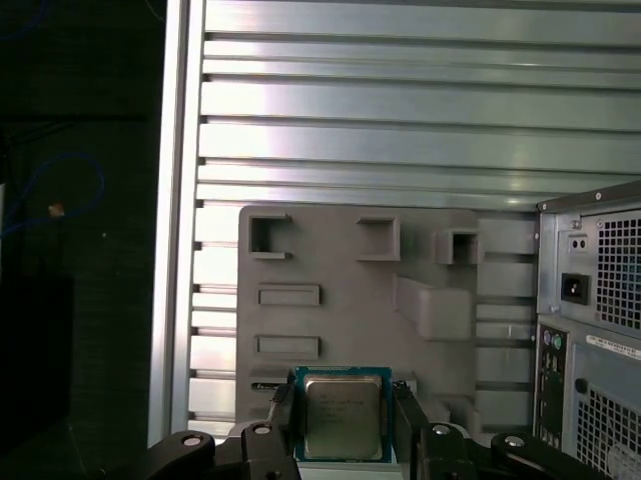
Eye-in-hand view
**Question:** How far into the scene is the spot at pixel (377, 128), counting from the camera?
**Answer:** It's about 0.371m away.

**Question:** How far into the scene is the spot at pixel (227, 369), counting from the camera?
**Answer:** It's about 0.369m away.

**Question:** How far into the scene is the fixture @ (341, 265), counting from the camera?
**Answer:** It's about 0.361m away.

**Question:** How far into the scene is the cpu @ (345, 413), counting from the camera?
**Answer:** It's about 0.150m away.

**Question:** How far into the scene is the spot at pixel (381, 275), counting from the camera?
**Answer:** It's about 0.361m away.

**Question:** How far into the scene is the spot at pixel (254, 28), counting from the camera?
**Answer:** It's about 0.373m away.

